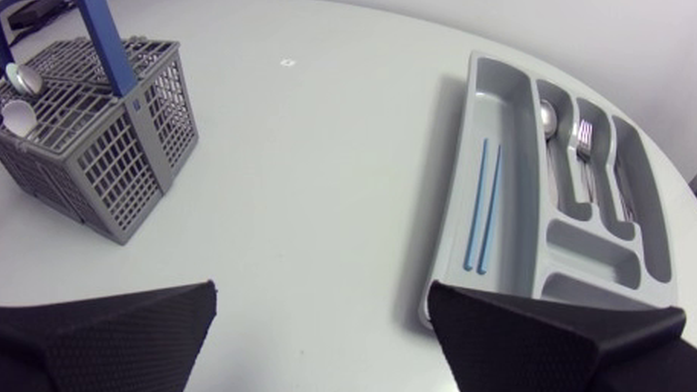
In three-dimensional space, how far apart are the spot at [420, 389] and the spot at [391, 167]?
Estimated: 209 mm.
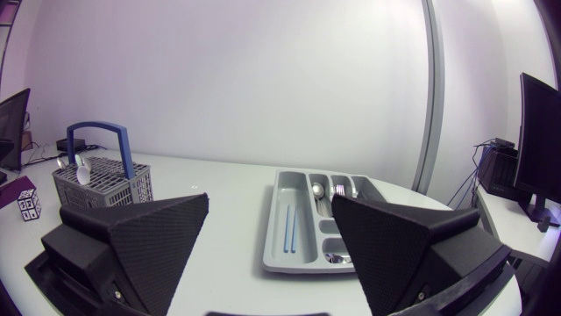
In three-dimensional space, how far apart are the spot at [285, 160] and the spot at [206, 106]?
Estimated: 392 mm.
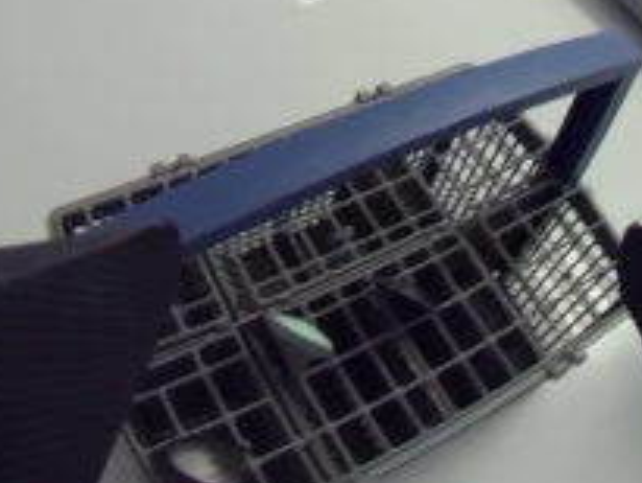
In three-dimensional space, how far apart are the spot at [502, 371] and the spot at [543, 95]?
Estimated: 114 mm.
